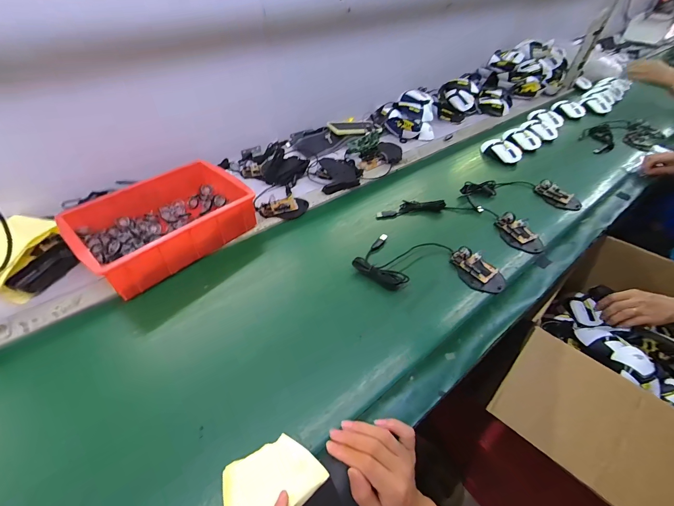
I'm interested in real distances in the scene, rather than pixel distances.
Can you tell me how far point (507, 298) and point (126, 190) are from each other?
2.482ft

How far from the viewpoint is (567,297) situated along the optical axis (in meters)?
0.831

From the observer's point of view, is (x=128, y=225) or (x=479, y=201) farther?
(x=479, y=201)

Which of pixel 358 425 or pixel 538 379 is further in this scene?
pixel 538 379

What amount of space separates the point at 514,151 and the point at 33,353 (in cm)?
114.3

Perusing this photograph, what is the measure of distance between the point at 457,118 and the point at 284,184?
64.8 centimetres

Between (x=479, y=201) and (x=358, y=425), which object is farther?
(x=479, y=201)

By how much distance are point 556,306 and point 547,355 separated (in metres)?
0.357

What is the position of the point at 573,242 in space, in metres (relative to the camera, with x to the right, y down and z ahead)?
(0.478, -0.020, 0.637)

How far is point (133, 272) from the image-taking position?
505mm

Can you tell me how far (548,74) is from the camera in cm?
130.6

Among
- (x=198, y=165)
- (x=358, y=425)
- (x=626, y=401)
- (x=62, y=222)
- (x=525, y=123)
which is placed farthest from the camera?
(x=525, y=123)

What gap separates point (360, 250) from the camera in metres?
0.621

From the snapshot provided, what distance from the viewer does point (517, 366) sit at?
1.806 ft

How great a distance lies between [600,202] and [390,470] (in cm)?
78.2

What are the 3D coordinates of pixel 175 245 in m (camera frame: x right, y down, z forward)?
(-0.276, -0.013, 0.537)

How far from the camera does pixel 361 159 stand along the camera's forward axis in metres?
0.871

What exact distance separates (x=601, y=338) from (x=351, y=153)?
0.714m

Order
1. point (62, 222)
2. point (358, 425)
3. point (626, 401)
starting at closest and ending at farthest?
1. point (358, 425)
2. point (626, 401)
3. point (62, 222)

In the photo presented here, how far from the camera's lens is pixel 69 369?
540mm

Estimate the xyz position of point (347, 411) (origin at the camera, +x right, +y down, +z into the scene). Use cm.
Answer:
(1.4, 21.0, 41.8)

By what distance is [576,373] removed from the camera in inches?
20.62

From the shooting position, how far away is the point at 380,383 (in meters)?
0.447
